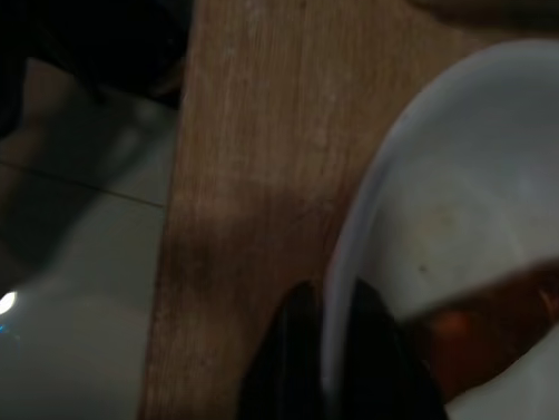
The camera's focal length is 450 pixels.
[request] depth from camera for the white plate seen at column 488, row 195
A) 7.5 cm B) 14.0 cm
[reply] B
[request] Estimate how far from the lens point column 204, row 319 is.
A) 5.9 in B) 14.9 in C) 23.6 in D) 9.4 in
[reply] A
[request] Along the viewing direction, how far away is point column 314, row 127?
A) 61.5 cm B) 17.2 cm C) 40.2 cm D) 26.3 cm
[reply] B
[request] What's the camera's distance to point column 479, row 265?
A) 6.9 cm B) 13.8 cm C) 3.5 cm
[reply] B
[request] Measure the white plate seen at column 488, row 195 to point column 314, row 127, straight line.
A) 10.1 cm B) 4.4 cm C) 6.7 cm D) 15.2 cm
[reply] C
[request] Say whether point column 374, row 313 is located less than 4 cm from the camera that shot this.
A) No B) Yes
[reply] A
